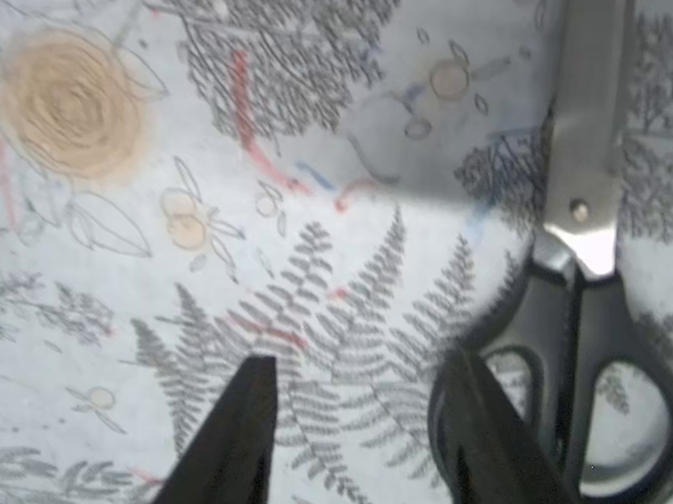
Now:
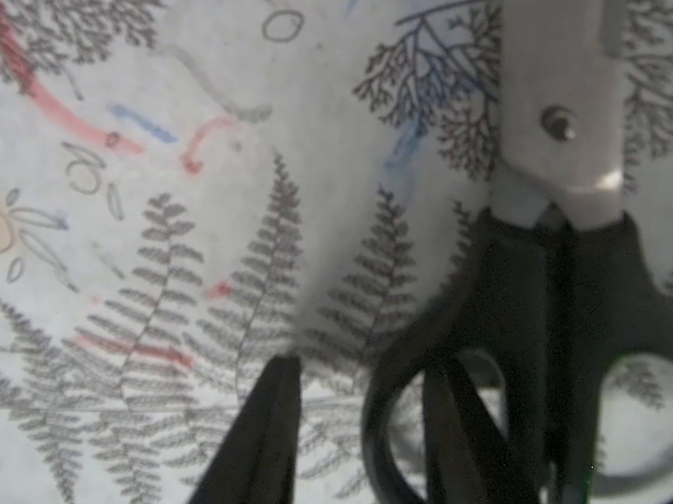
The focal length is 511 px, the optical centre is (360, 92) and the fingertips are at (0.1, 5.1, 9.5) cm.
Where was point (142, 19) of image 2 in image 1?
[332, 114]
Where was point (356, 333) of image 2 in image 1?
[426, 335]
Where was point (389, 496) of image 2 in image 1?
[434, 460]
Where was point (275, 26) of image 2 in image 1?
[413, 129]
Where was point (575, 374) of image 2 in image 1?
[578, 374]
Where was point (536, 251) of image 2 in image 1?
[557, 289]
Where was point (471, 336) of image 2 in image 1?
[508, 343]
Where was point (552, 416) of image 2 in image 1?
[560, 405]
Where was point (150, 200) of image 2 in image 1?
[306, 225]
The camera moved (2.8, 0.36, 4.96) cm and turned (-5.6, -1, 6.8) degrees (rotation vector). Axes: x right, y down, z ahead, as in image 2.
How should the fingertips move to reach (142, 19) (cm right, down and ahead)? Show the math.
In image 1: (332, 114)
Lens distortion: small
Corrected for the turn = (332, 114) rotated by (5.6, 1, -6.8) degrees = (341, 67)
Parallax in x = 341 − 142 = 199 px
Pixels from centre = 341 − 360 = -19 px
Depth = (focal length × move right − pixels from centre × move ahead) ÷ parallax = (511 × 2.8 − (-19) × 4.96) ÷ 199 = (1430.8 − (-94.24)) ÷ 199 = 1525.04 ÷ 199 = 7.7 cm
Right of the camera = (x − centre x) × depth ÷ focal length = (142 − 360) × 7.7 ÷ 511 = -3.3 cm
Down from the camera = (y − centre y) × depth ÷ focal length = (19 − 92) × 7.7 ÷ 511 = -1.1 cm
From the fingertips = (right, down, depth) − fingertips = (-3.3, -1.1, 7.7) − (0.1, 5.1, 9.5) = (-3.4, -6.2, -1.8) cm
Would closing now pinch that exact spot? no
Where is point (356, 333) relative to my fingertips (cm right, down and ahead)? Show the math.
In image 1: (426, 335)
Lens distortion: small
Corrected for the turn = (426, 335) rotated by (5.6, 1, -6.8) degrees = (457, 267)
Parallax in x = 457 − 356 = 101 px
Pixels from centre = 457 − 360 = 97 px
Depth = (focal length × move right − pixels from centre × move ahead) ÷ parallax = (511 × 2.8 − 97 × 4.96) ÷ 101 = (1430.8 − 481.12) ÷ 101 = 949.68 ÷ 101 = 9.4 cm
Right of the camera ≈ -0.1 cm
Down from the camera ≈ 4.1 cm
From the fingertips = (right, down, depth) − fingertips = (-0.1, 4.1, 9.4) − (0.1, 5.1, 9.5) = (-0.2, -1.0, -0.1) cm
Would closing now pinch that exact spot? yes
